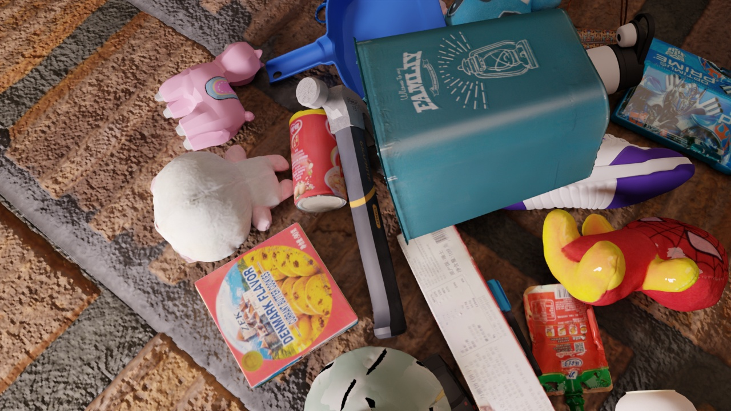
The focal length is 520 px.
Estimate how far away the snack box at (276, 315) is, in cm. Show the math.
Edge pixels: (223, 336), (330, 272)
Real size ~ 15.0 cm
Apparent size = sqrt((330 - 223)**2 + (336 - 272)**2) = 125 px
Distance from the camera = focal length * real size / apparent size = 520 * 15.0 / 125 = 62.4 cm
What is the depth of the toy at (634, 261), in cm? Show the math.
Edge pixels: (544, 255), (728, 268)
Real size ~ 21.1 cm
Apparent size = sqrt((728 - 544)**2 + (268 - 255)**2) = 184 px
Distance from the camera = focal length * real size / apparent size = 520 * 21.1 / 184 = 59.6 cm
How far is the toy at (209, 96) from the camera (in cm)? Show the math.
Edge pixels: (165, 117), (262, 63)
Real size ~ 15.1 cm
Apparent size = sqrt((262 - 165)**2 + (117 - 63)**2) = 111 px
Distance from the camera = focal length * real size / apparent size = 520 * 15.1 / 111 = 70.7 cm
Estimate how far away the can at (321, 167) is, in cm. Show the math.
Edge pixels: (306, 109), (322, 212)
Real size ~ 13.4 cm
Apparent size = sqrt((322 - 306)**2 + (212 - 109)**2) = 104 px
Distance from the camera = focal length * real size / apparent size = 520 * 13.4 / 104 = 67.0 cm
